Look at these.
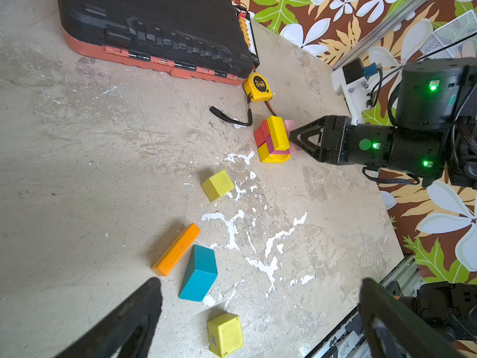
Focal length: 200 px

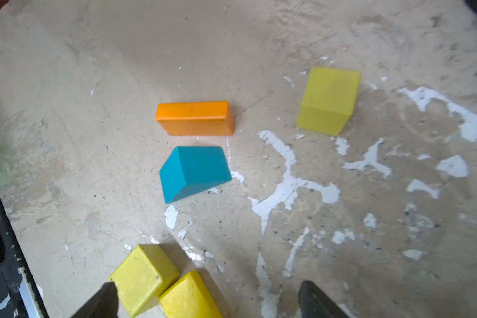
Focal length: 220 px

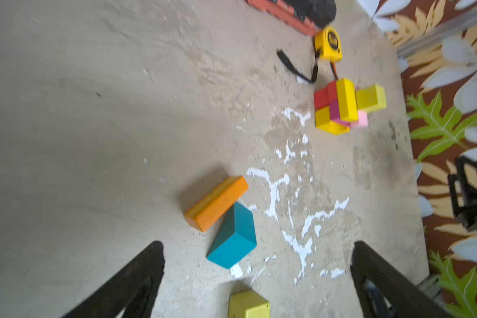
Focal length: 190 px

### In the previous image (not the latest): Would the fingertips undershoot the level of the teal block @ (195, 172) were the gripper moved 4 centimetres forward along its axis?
yes

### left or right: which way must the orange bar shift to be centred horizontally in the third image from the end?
right

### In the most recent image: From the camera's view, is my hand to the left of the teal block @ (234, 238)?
no

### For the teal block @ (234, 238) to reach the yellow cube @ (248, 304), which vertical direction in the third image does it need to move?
down

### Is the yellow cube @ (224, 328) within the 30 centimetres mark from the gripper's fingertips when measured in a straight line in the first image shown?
yes

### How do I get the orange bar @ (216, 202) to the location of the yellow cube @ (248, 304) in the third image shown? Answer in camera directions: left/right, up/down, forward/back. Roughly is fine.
right 3 centimetres, down 9 centimetres, forward 1 centimetre

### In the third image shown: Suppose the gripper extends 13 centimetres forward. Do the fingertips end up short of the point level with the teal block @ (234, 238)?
no

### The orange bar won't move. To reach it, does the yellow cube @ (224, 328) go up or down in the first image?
up

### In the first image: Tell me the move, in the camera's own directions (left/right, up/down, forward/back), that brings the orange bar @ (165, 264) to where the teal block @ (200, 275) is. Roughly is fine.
right 3 centimetres, down 2 centimetres, forward 2 centimetres

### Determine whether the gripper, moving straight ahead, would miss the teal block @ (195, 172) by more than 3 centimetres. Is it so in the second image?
no

